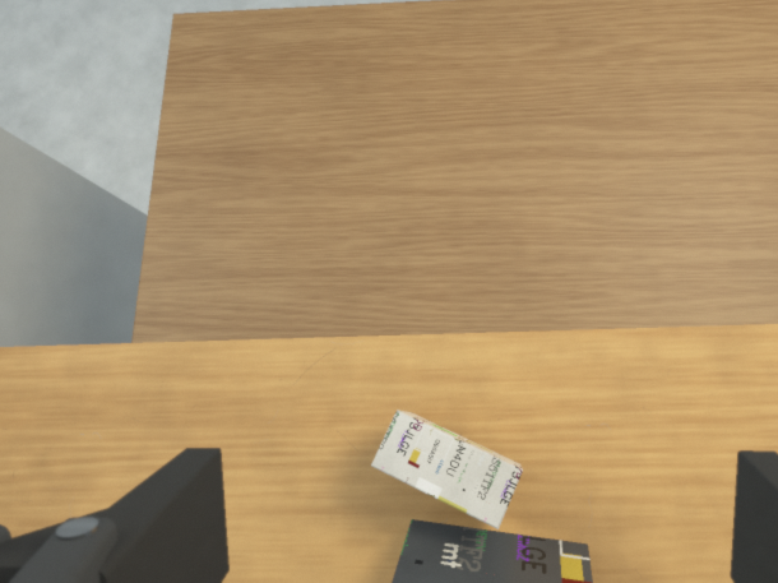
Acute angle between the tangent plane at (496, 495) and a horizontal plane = 0°
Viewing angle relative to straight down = 16°
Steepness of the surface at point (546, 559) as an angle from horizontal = 63°
